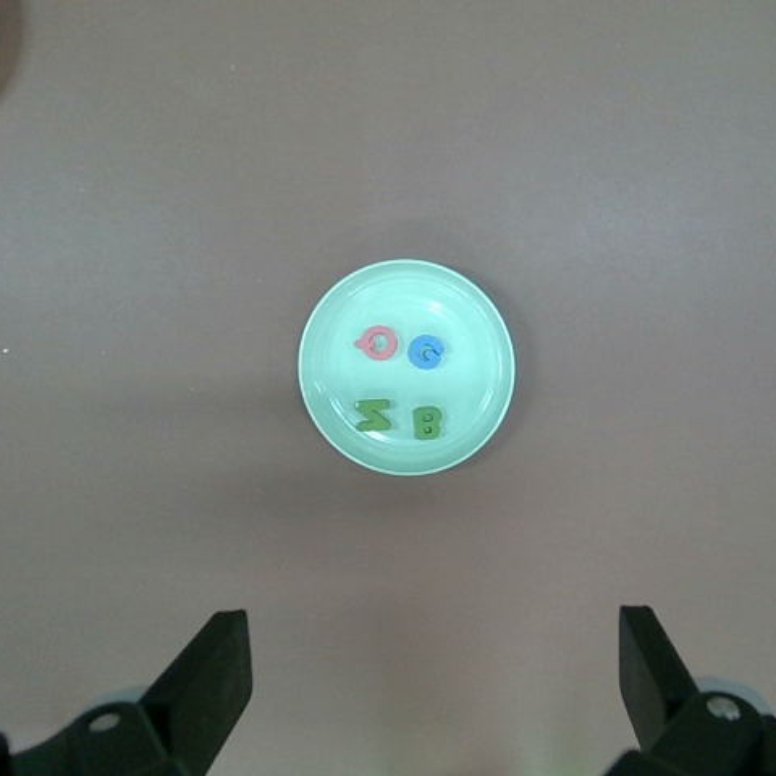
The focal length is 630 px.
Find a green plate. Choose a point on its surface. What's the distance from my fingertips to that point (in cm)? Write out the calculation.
Where the fingertips would meet: at (434, 618), depth ≈ 16.4 cm
Green plate: at (404, 346), depth ≈ 58.9 cm
Ahead = object depth − fingertip depth = 58.9 − 16.4 = 42.5 cm
Right of the fingertips ≈ -5.6 cm
Down from the fingertips ≈ -10.1 cm
Straight-line distance = √(ahead² + right² + down²) = √(42.5² + (-5.6)² + (-10.1)²) = 44.0 cm
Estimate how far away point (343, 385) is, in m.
0.59
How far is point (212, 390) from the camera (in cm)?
60.8
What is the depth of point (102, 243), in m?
0.59
